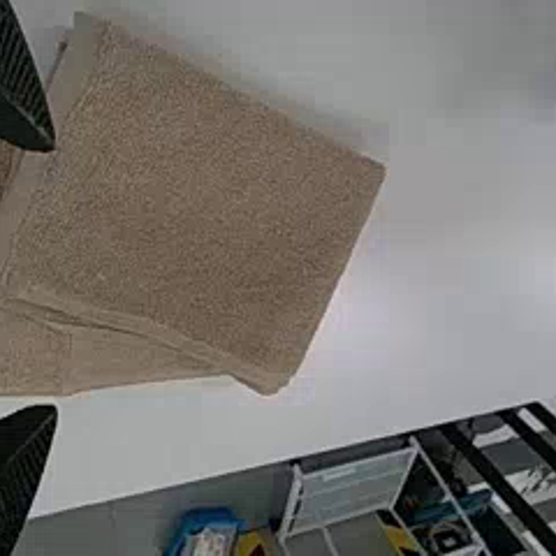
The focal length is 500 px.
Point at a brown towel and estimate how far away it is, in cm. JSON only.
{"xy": [177, 225], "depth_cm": 29.2}
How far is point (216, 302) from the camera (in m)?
0.324
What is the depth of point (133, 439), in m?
0.387
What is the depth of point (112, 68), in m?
0.240
